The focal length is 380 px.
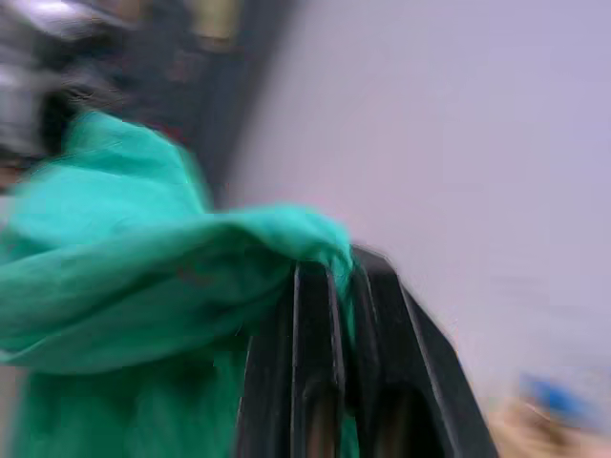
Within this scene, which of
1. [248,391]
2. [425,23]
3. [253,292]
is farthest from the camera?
[425,23]

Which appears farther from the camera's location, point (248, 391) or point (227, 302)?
point (227, 302)

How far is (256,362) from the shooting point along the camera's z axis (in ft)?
0.208

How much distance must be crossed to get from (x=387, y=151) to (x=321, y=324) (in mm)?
802

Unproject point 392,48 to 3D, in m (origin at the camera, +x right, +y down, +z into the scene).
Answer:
(0.186, -0.387, 0.817)

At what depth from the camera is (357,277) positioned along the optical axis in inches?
2.91

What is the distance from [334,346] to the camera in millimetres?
62

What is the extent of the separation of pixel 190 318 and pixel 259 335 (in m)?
0.029

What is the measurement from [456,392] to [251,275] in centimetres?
4.6

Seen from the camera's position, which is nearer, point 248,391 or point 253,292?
point 248,391

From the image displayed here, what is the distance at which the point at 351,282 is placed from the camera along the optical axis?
75mm

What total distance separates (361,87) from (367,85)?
1.5 cm

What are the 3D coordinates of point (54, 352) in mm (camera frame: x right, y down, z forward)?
(-62, 31, 90)

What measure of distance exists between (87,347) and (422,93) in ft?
2.682

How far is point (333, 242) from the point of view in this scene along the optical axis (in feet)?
0.256

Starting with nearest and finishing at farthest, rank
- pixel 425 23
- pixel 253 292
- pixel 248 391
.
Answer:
pixel 248 391, pixel 253 292, pixel 425 23

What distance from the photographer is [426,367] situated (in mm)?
62

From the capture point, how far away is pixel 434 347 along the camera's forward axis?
6.5 cm

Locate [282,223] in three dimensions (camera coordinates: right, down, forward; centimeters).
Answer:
(-0.5, 0.0, 7.7)

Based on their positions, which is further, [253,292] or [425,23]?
[425,23]

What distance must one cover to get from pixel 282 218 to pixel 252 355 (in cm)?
2.7

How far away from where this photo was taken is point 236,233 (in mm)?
77

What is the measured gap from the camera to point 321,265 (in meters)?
0.075
